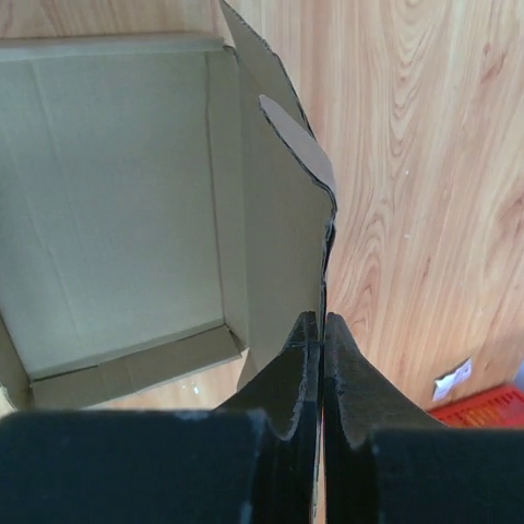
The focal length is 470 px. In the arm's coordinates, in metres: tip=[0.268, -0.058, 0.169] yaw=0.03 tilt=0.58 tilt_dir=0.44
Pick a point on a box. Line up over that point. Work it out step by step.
Box: at (112, 164)
Spot straight below the gripper: (168, 139)
Offset right in the picture ≈ -0.031 m
Offset up in the picture ≈ -0.008 m
Picture right, in the arm's axes = (cos(yaw), sin(yaw)) = (cos(0.03), sin(0.03)) = (1.000, 0.030)
Picture up, in the arm's axes = (-sin(yaw), cos(yaw)) = (-0.030, 1.000)
Move = offset right * picture right + offset up * picture up = -0.031 * (1.000, 0.030) + (-0.008) * (-0.030, 1.000) = (-0.031, -0.009) m
Goal = tip + move = (0.268, -0.058) + (-0.031, -0.009) = (0.237, -0.067) m
Length of the move = sqrt((-0.031)^2 + (-0.009)^2) = 0.032 m
Lined up already (within 0.02 m)? 0.032 >= 0.02, so no
